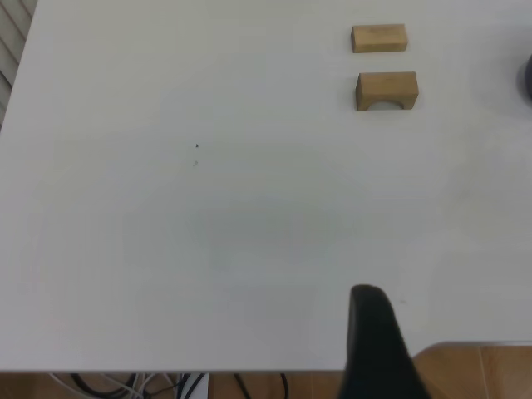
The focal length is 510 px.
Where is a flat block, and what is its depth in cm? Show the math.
Position in the image: (380, 39)
Edges: (352, 39), (407, 37)
Size in the image = √((407 − 352)² + (39 − 37)²) = 55 px
True size ≈ 6.3 cm
Distance = focal length × true size / size in the image = 510 × 6.3 / 55 = 58.4 cm
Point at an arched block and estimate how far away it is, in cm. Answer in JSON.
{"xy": [386, 91], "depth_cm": 54.0}
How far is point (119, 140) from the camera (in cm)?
54.8
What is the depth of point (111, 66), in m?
0.591
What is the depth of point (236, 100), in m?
0.570
